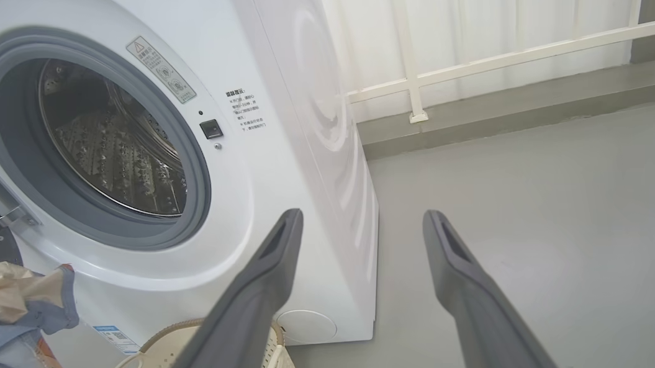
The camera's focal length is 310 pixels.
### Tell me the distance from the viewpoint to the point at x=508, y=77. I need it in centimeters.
123.1 cm

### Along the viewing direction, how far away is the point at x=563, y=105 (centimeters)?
99.5 cm

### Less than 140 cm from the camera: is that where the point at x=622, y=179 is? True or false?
True

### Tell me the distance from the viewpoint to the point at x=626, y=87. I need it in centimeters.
94.1 cm

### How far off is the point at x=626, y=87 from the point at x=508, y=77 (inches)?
16.0 in

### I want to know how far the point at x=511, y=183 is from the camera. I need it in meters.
0.839 m

